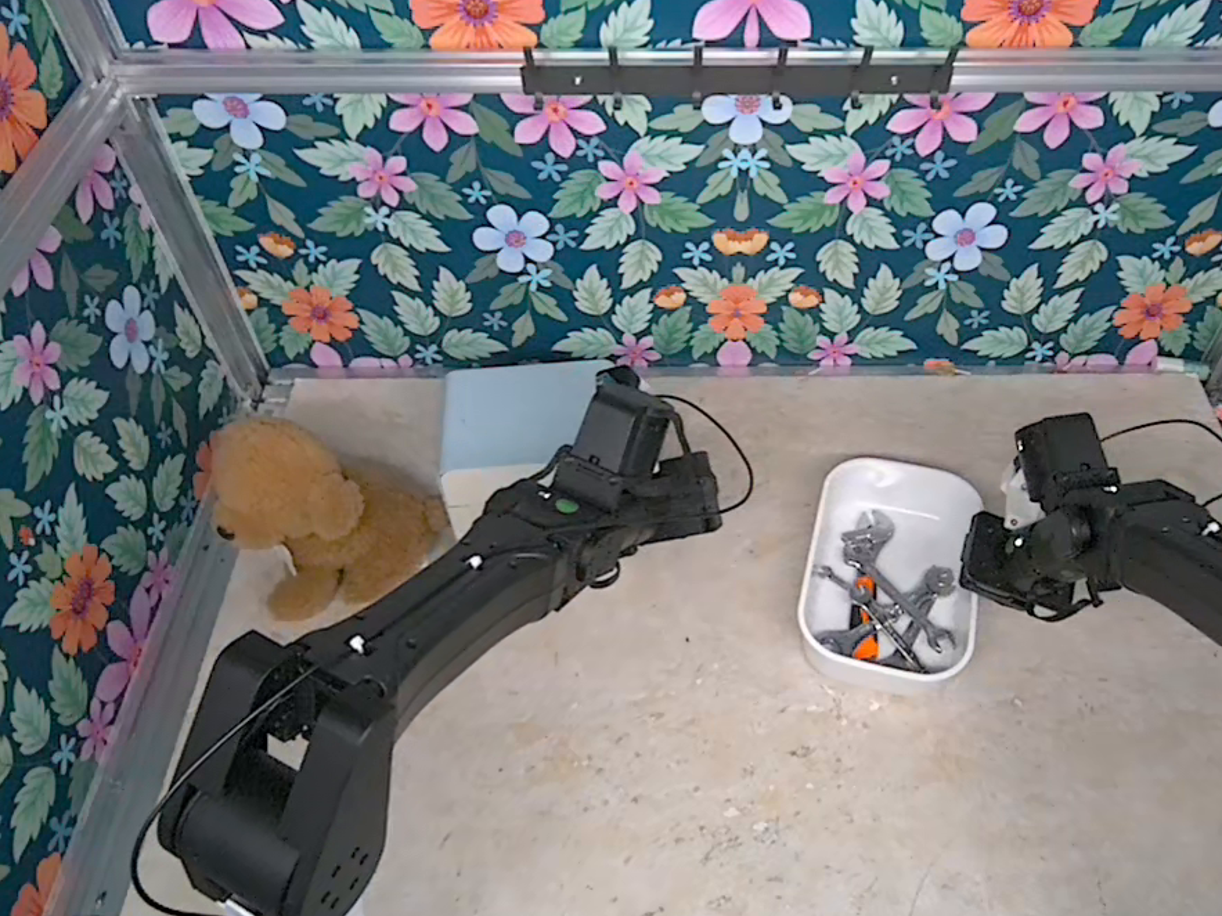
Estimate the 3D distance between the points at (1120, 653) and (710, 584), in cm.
40.7
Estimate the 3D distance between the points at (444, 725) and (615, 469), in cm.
38.2
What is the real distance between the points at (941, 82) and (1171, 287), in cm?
43.4
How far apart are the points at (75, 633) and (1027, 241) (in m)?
1.05
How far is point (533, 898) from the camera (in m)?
0.85
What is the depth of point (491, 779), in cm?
91.8
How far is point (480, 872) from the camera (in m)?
0.86
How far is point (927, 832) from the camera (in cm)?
88.1
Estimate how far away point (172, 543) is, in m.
1.11
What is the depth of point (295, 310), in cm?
119.6
